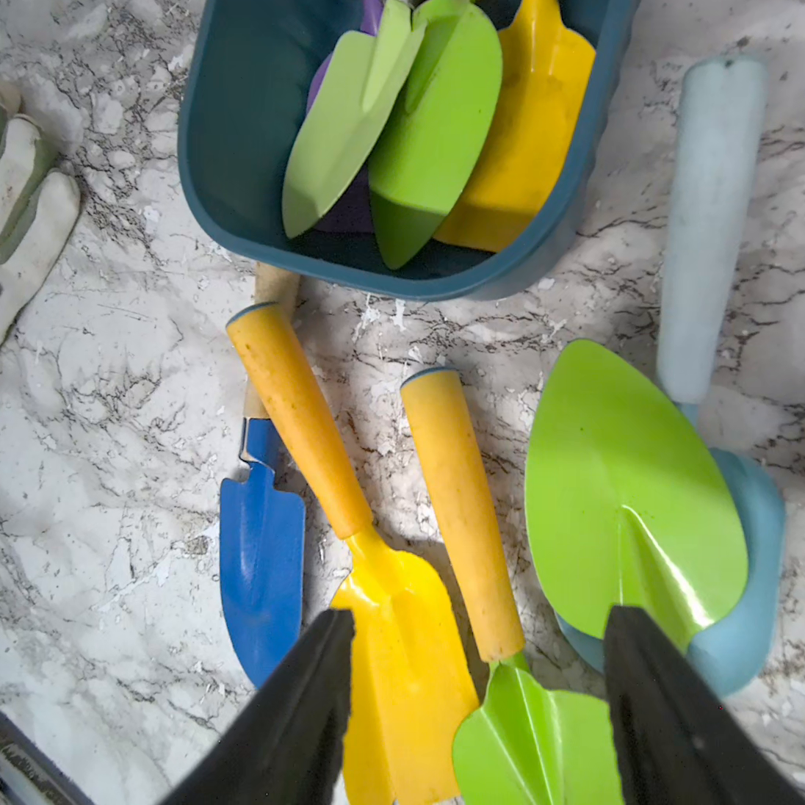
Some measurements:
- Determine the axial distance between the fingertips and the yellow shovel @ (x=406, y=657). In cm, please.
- Around 7.3 centimetres
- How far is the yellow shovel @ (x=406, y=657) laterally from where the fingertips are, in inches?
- Left: 1.0 inches
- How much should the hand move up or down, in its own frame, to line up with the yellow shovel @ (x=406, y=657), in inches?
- Down: 4.4 inches
